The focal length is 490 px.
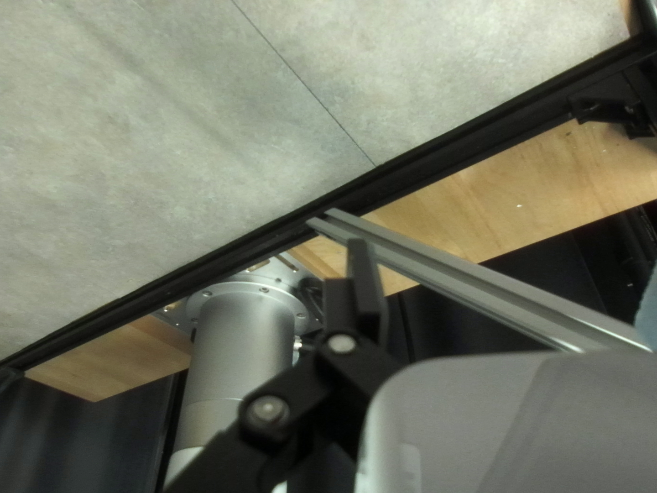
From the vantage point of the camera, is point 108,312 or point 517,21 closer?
point 517,21

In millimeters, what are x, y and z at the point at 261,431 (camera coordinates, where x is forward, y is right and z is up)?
(98, -14, -37)

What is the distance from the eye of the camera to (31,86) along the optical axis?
0.970ft

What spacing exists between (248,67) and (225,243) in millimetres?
164

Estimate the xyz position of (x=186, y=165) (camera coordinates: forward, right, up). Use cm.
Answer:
(34.3, -10.1, 5.8)

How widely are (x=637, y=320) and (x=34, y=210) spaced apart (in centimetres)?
40.4

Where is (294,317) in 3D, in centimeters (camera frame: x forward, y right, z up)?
(49.8, -3.4, -7.2)

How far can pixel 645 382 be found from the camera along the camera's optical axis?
0.079 metres

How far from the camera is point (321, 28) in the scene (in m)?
0.268

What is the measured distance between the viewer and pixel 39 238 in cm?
40.7

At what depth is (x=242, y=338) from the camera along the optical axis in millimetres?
433

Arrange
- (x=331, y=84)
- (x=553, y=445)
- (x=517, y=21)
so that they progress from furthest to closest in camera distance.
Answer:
(x=331, y=84), (x=517, y=21), (x=553, y=445)

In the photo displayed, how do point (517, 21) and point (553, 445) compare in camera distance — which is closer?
point (553, 445)

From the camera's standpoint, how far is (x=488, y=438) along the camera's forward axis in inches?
2.79

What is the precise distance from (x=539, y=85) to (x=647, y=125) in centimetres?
5.9

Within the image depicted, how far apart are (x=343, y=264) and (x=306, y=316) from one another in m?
0.098

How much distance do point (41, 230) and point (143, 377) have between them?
0.928ft

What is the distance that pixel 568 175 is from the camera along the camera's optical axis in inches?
13.89

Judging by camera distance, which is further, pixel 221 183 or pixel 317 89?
pixel 221 183

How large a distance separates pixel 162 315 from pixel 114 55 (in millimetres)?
272

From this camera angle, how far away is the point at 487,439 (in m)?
0.071

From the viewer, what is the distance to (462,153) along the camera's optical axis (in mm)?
315

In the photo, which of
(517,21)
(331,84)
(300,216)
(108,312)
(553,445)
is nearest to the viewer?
(553,445)
